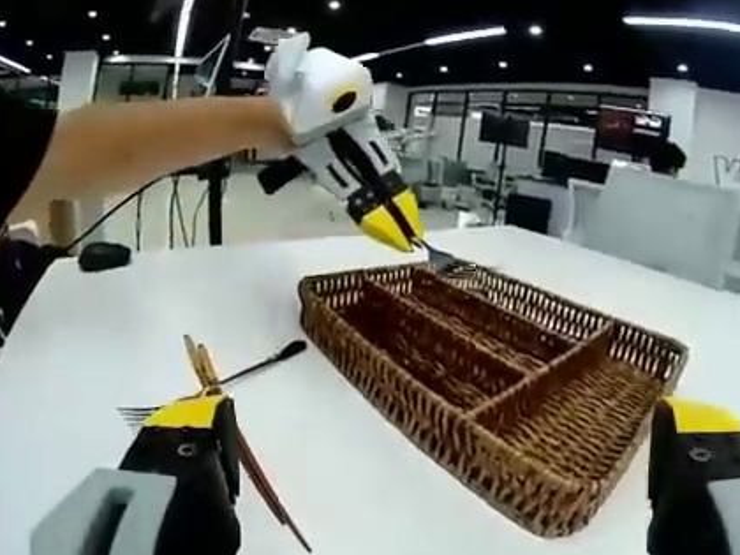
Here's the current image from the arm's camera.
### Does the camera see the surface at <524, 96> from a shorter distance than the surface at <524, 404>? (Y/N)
N

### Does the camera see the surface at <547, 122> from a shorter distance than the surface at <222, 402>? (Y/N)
N

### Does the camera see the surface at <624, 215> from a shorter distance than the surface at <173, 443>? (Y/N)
N

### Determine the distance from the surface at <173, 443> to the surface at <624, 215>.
110.0 centimetres

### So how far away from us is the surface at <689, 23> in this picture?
190.8 centimetres

